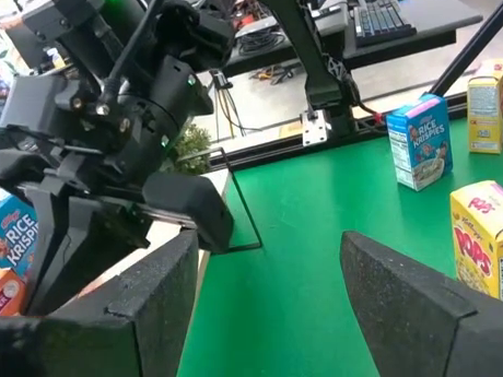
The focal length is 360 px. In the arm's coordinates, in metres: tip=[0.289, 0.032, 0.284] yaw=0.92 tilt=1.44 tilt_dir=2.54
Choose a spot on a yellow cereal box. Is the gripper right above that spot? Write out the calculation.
Yellow cereal box: at (501, 234)
Spot straight below the gripper: below the picture
Error right in the picture ≈ 0.155 m
Error up in the picture ≈ 0.142 m
Picture right, in the arm's axes = (cos(yaw), sin(yaw)) = (cos(0.92), sin(0.92)) = (0.606, 0.796)
Picture up, in the arm's axes = (-sin(yaw), cos(yaw)) = (-0.796, 0.606)
Move = error right * picture right + error up * picture up = 0.155 * (0.606, 0.796) + 0.142 * (-0.796, 0.606) = (-0.019, 0.209) m
New position = tip + move = (0.289, 0.032) + (-0.019, 0.209) = (0.270, 0.241) m
Length of the move = sqrt((-0.019)^2 + 0.209^2) = 0.210 m
Lined up (within 0.02 m)? 0.210 >= 0.02, so no
